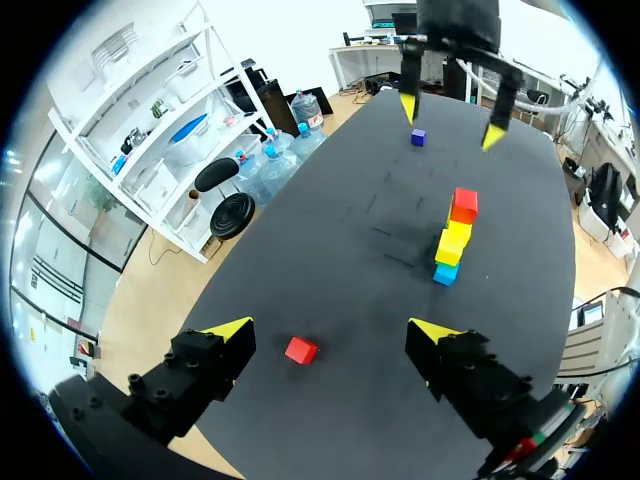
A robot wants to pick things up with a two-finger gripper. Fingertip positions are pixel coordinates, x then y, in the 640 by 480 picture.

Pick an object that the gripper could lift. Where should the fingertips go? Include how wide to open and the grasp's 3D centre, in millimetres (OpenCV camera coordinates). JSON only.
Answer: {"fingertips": [[437, 218], [480, 234]], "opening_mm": 60, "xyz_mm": [159, -22, 223]}

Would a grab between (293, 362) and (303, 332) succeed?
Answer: Yes

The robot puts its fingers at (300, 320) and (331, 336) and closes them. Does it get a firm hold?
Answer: No

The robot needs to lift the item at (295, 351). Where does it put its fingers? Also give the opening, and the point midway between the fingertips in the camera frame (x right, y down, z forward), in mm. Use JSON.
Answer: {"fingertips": [[294, 372], [312, 326]], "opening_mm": 77, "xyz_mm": [-39, 155, 279]}

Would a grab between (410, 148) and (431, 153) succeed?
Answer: No

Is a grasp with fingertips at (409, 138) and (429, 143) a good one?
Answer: Yes

